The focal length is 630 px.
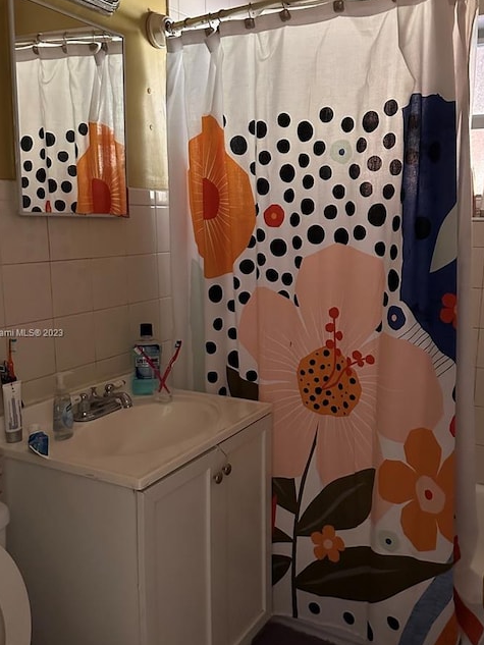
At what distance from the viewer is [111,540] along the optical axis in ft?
4.99

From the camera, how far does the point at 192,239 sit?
7.19 ft

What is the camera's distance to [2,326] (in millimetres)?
1698

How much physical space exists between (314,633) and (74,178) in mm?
1706

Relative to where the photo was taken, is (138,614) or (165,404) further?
(165,404)

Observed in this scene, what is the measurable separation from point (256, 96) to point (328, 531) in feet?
4.73

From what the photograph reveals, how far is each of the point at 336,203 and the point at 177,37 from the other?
813 mm

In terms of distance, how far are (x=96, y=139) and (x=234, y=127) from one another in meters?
0.44

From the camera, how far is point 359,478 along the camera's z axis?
2.00 metres

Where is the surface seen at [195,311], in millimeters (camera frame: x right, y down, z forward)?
(-166, -39, 2222)

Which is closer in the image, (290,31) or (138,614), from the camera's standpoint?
(138,614)

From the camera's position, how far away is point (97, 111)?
193 centimetres

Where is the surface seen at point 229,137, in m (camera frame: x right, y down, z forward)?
(-0.04, -0.61, 2.06)

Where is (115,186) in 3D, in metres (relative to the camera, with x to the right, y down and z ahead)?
(-0.40, -0.43, 2.01)

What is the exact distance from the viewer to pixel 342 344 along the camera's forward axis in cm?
196

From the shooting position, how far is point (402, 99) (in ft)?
5.77

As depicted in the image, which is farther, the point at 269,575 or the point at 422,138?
the point at 269,575

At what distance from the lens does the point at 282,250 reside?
2020 millimetres

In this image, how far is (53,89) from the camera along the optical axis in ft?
5.84

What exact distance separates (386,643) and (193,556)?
796 millimetres

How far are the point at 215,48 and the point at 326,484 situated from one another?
4.85ft
